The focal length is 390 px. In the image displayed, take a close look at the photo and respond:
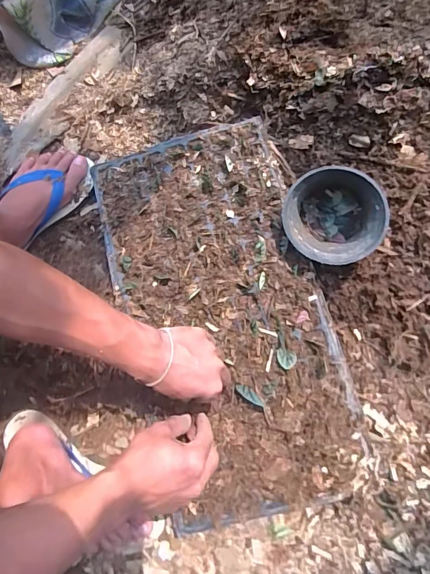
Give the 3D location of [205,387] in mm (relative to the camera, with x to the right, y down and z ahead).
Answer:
(-16, 108, 504)

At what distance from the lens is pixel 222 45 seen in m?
0.521

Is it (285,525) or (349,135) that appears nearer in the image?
(349,135)

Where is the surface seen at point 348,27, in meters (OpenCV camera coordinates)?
(0.175, -0.342, 0.481)

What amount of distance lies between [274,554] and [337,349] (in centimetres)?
29.9

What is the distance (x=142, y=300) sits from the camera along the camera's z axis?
0.582 meters

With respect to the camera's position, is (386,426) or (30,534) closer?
(30,534)

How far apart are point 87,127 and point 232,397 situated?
48.1 centimetres

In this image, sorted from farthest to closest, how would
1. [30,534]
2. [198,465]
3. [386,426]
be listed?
[386,426]
[198,465]
[30,534]

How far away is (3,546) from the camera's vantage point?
0.375 m

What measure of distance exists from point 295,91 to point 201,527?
605 millimetres

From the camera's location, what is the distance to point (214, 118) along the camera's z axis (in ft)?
1.896

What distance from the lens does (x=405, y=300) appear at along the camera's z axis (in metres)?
0.582

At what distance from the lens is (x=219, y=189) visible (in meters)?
0.575

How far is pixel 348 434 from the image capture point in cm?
59.9

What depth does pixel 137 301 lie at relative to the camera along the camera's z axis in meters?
0.581

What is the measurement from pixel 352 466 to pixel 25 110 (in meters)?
0.726

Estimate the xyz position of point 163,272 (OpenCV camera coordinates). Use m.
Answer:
(-0.079, -0.028, 0.582)

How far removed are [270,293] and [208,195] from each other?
0.543ft

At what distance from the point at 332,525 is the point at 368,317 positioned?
0.940 feet

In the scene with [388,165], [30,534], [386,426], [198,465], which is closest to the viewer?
[30,534]

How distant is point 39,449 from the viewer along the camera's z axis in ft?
1.898

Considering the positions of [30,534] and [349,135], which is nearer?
[30,534]
